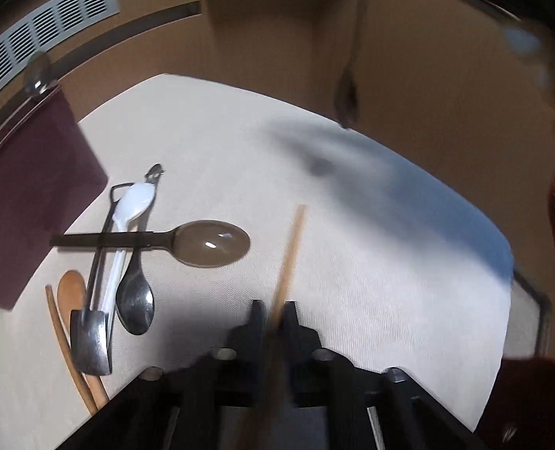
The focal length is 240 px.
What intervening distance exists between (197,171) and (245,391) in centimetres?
17.7

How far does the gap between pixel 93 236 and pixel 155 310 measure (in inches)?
3.47

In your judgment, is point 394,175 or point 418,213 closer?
point 418,213

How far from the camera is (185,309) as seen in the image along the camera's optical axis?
137mm

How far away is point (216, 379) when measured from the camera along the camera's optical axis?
0.210 feet

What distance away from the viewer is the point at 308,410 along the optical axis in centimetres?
10.7

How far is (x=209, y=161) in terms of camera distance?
20.3cm

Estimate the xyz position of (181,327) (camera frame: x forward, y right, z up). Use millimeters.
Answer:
(130, -60, -63)

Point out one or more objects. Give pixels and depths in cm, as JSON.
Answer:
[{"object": "wooden chopstick", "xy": [289, 254], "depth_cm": 15.8}, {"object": "white bench", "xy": [349, 214], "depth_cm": 17.6}, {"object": "white plastic spoon", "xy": [130, 211], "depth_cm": 16.7}, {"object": "brown spoon", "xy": [208, 242], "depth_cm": 15.2}]

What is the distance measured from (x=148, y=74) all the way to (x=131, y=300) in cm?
39.0

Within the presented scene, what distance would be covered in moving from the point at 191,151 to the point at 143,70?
0.878 ft

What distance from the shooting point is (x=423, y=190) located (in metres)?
0.195

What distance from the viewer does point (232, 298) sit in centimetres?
14.2

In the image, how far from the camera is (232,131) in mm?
226

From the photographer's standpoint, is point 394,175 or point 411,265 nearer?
point 411,265

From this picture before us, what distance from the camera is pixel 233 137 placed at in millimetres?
222

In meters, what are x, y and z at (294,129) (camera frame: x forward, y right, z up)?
(0.230, 0.018, 0.097)

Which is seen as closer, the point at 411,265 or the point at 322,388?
the point at 322,388
